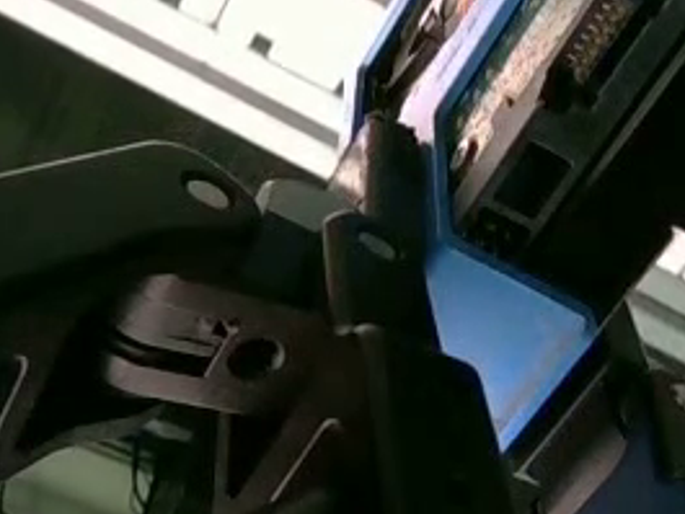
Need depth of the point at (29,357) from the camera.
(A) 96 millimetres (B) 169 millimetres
(A) 96 millimetres
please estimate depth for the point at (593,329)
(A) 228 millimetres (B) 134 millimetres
(B) 134 millimetres
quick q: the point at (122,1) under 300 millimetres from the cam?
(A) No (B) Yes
(A) No
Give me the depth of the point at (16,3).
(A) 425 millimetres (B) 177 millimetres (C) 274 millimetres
(A) 425 millimetres
